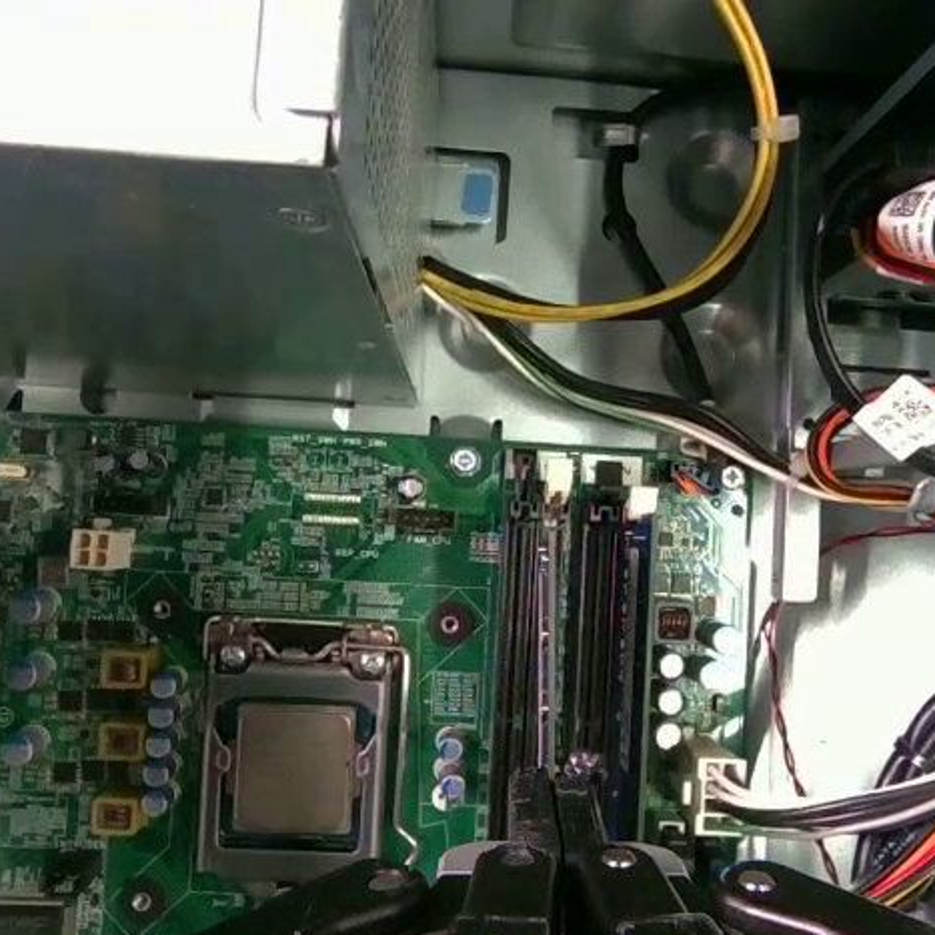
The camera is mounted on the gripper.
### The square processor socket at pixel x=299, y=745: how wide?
It measures about 3.0 centimetres.

